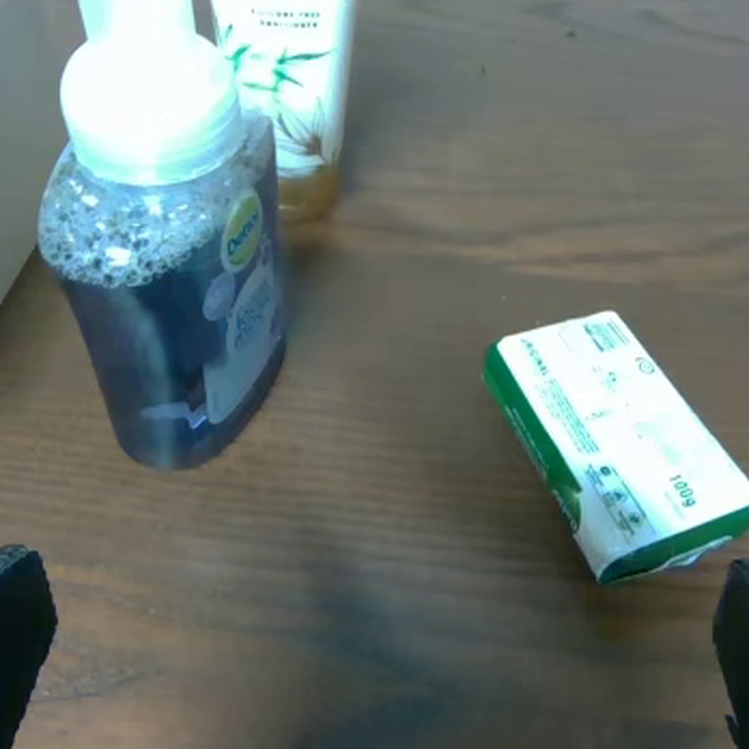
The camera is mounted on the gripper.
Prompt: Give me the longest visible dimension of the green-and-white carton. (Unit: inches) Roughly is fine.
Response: 4

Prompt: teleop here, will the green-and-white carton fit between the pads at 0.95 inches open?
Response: nope

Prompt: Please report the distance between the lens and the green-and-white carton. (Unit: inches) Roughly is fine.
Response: 8

